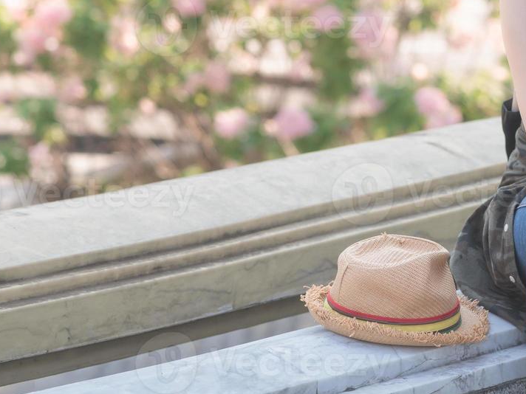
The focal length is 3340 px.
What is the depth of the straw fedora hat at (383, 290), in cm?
424.6
